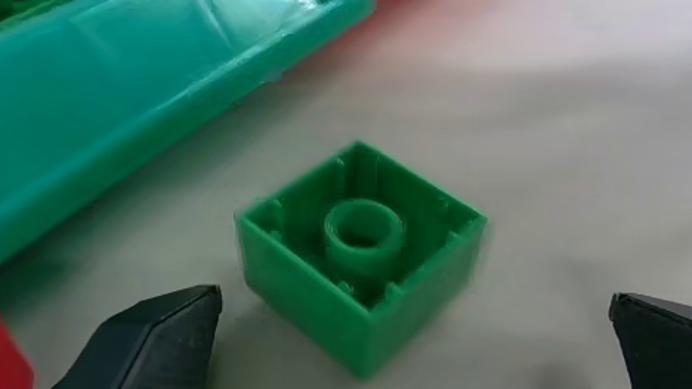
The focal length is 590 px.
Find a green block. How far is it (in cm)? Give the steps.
Position in the image: (358, 252)
Edge pixels: (293, 183), (435, 314)
Apparent span = sqrt((435 - 293)^2 + (314 - 183)^2) = 193 px
True span ≈ 3.6 cm
Depth = focal length * true span / apparent span = 590 * 3.6 / 193 = 11.0 cm
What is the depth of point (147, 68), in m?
0.102
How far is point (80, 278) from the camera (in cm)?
11.0
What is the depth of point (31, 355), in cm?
10.1
